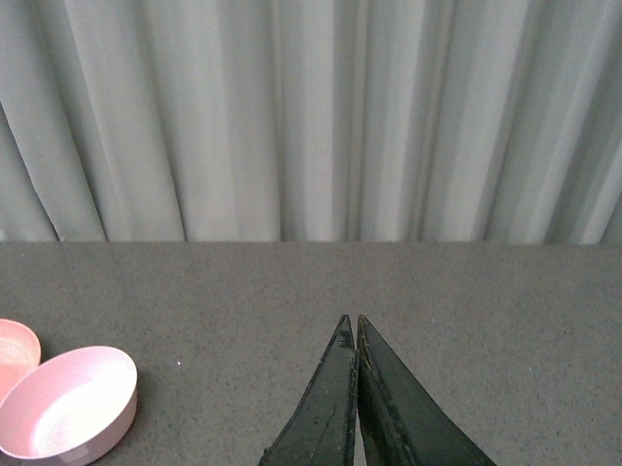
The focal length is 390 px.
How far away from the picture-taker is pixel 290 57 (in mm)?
573

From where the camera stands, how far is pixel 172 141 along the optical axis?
24.94 inches

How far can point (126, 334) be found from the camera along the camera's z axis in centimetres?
50.6

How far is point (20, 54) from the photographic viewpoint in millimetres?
532

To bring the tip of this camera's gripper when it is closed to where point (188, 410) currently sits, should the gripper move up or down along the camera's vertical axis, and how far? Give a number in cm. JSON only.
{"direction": "down", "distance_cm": 16.0}

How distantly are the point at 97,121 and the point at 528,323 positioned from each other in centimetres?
67.6

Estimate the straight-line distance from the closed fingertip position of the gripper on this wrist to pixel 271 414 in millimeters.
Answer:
344

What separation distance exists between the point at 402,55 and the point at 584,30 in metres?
0.249

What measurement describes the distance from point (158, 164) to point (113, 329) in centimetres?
27.3

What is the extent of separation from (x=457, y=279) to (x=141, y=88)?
21.93 inches

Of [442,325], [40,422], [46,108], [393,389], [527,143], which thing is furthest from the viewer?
[527,143]

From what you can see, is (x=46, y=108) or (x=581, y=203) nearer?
(x=46, y=108)

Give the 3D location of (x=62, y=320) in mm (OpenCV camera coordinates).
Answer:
(-343, 115, 528)

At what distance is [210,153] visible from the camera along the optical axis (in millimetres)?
630

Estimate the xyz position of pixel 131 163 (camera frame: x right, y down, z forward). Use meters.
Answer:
(-0.290, -0.120, 0.621)

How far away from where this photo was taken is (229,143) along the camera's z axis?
610mm

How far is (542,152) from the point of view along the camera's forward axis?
630 millimetres

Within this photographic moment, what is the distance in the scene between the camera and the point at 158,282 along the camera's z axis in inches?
23.57

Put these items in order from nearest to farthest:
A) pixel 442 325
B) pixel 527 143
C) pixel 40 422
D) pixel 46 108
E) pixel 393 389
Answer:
pixel 393 389 < pixel 40 422 < pixel 442 325 < pixel 46 108 < pixel 527 143

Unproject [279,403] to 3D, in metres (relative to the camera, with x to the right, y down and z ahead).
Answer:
(-0.034, 0.177, 0.412)

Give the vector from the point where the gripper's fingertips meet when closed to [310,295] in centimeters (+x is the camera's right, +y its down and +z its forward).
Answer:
(-0.9, 6.2, 46.8)

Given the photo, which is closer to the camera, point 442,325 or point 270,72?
point 442,325

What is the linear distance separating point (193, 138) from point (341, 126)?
23.8 centimetres

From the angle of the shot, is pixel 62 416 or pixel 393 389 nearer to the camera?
pixel 393 389

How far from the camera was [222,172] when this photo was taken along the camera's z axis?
64.3 centimetres

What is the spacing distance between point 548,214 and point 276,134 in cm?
49.5

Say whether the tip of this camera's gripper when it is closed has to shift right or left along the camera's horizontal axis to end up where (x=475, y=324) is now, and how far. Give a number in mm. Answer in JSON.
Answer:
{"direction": "right", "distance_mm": 211}
